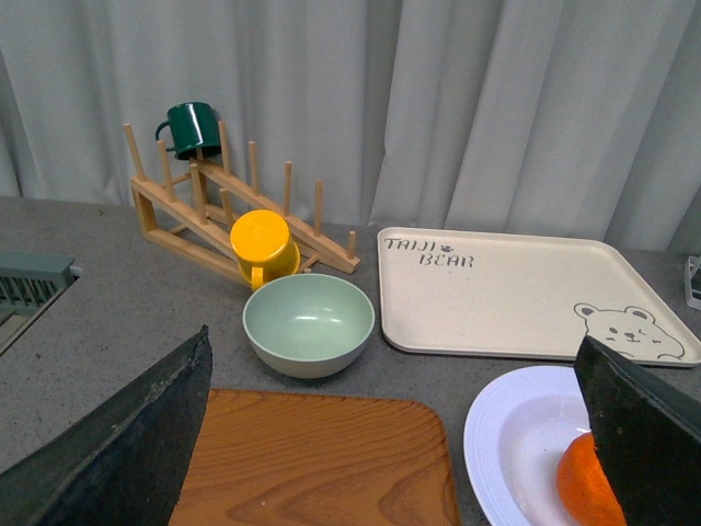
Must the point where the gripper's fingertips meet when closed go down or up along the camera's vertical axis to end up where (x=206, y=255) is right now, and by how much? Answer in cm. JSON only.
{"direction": "up", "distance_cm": 3.8}

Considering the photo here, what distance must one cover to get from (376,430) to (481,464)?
94 mm

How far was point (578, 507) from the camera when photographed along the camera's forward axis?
329mm

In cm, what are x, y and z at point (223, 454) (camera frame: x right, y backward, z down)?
(-10.6, -36.5, 15.4)

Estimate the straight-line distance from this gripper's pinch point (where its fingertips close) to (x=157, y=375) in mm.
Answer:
51

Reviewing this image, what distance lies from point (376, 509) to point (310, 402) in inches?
4.49

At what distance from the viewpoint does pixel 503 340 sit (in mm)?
520

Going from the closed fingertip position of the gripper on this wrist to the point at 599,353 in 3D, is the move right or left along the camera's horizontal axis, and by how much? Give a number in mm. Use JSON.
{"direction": "right", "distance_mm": 42}

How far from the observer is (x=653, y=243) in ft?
2.455

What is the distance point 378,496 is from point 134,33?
0.645 metres

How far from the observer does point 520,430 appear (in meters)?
0.403

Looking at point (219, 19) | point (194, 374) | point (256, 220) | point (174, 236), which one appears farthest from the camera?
point (174, 236)

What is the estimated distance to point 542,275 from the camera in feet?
2.136

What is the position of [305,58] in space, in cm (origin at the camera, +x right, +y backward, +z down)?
(-6.2, -60.0, -29.1)

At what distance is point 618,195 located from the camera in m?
0.698

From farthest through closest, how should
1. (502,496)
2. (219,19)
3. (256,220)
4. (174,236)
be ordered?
(174,236) → (219,19) → (256,220) → (502,496)

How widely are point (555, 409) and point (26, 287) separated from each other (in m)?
0.665

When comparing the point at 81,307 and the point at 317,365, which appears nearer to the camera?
the point at 317,365

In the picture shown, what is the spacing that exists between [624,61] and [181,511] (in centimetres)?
72.6

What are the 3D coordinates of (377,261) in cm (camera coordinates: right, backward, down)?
(4.0, -65.3, -1.3)

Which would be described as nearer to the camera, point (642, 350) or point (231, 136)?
point (642, 350)

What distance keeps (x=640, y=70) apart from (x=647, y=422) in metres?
0.680

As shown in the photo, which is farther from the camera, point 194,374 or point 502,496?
point 502,496

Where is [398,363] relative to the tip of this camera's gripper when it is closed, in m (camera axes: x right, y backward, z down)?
(0.042, -0.379, 0.084)

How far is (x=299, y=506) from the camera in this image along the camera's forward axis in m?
0.333

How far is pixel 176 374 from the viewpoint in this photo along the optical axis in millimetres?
81

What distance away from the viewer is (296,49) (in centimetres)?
59.6
